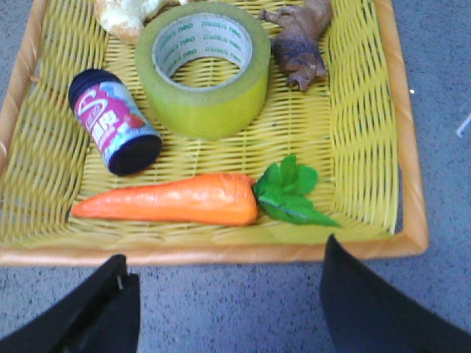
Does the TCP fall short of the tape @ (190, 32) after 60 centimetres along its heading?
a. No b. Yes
a.
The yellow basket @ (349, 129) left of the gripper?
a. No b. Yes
a.
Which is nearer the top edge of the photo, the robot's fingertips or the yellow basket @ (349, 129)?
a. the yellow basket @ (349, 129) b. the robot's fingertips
a.
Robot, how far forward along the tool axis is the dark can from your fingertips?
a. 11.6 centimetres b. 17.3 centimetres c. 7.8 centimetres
b.
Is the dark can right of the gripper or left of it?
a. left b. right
a.
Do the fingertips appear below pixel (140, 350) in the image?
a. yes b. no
b.
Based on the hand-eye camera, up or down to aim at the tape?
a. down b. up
b.
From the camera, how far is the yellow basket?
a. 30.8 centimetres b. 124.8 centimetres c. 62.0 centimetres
a.
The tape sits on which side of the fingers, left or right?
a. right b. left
b.
